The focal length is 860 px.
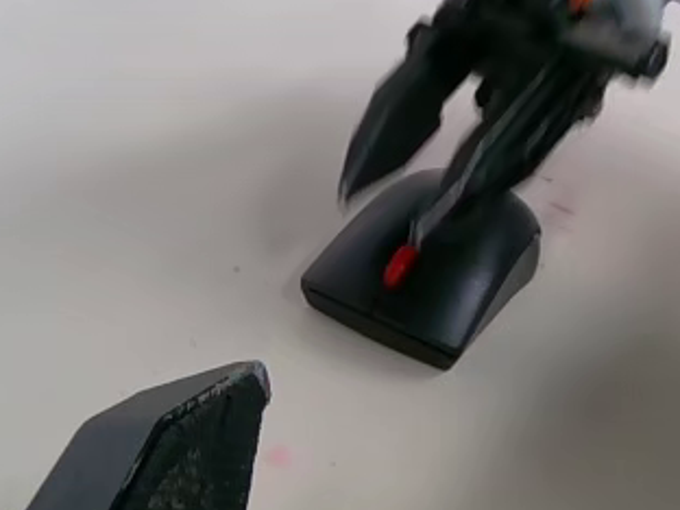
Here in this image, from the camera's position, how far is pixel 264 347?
10.27 inches

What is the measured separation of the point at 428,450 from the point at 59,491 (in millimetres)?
175

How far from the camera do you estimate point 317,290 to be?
275 mm

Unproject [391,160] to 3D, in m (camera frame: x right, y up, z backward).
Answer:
(0.018, 0.032, -0.299)

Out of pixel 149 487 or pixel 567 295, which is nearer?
pixel 149 487

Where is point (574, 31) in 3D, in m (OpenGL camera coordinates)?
(0.072, 0.069, -0.262)

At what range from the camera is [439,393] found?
257 millimetres

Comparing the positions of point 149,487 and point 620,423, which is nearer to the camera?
point 149,487

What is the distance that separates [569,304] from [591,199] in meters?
0.10

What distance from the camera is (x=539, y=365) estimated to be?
0.28 m

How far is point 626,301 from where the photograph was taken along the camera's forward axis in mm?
320

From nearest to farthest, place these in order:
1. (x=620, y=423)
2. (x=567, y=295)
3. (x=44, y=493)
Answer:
(x=44, y=493) < (x=620, y=423) < (x=567, y=295)

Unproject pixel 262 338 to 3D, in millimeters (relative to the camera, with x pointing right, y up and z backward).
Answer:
(-22, -26, -264)

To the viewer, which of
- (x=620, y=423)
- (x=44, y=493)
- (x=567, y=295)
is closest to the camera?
(x=44, y=493)

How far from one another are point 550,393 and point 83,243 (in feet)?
0.51

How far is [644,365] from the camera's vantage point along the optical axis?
28.7cm

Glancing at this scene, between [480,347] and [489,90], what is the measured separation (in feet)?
0.29

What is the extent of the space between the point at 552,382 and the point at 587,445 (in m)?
0.03

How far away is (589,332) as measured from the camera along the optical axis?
0.979 ft

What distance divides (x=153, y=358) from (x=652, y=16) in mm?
181

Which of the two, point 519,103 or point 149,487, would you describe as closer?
point 149,487

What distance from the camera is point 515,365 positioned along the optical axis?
274 millimetres

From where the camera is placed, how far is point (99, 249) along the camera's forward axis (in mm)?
288
